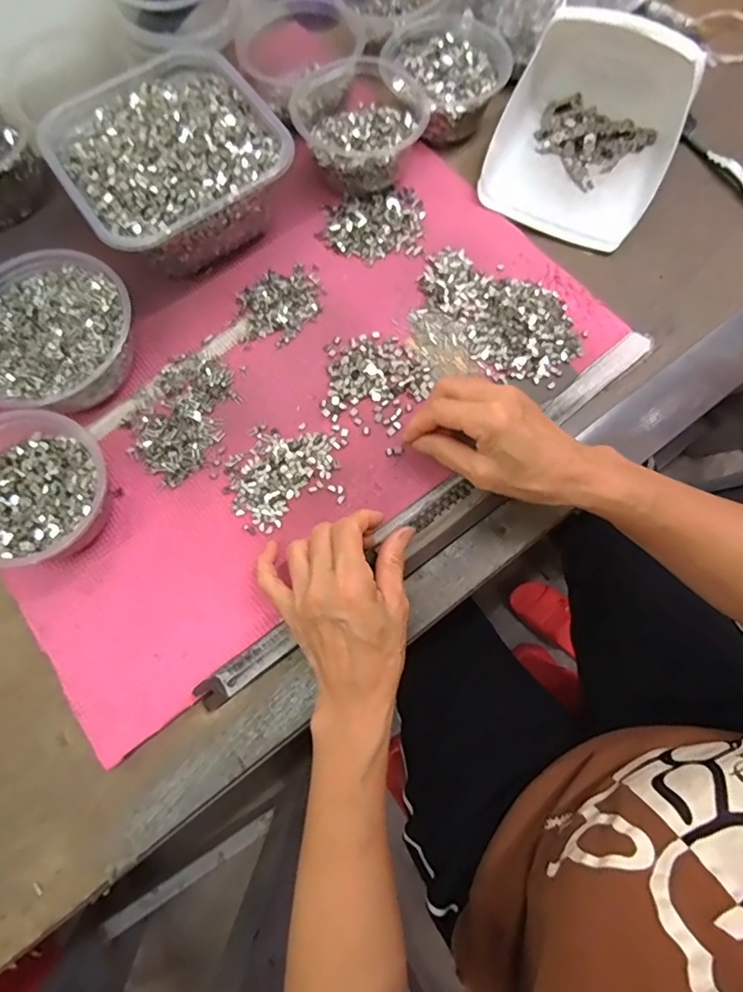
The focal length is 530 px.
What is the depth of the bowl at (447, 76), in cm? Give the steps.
Endpoints: (412, 21), (472, 133)
True size ≈ 12.2 cm
Apparent size = sqrt((472 - 412)^2 + (133 - 21)^2) = 127 px
Depth = focal length * true size / apparent size = 530 * 12.2 / 127 = 50.9 cm
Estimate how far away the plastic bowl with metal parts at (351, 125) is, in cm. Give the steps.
Endpoints: (321, 69), (393, 184)
True size ≈ 12.4 cm
Apparent size = sqrt((393 - 321)^2 + (184 - 69)^2) = 136 px
Depth = focal length * true size / apparent size = 530 * 12.4 / 136 = 48.3 cm
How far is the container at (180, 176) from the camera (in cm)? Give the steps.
Endpoints: (85, 220), (263, 101)
True size ≈ 18.7 cm
Apparent size = sqrt((263 - 85)^2 + (220 - 101)^2) = 214 px
Depth = focal length * true size / apparent size = 530 * 18.7 / 214 = 46.3 cm
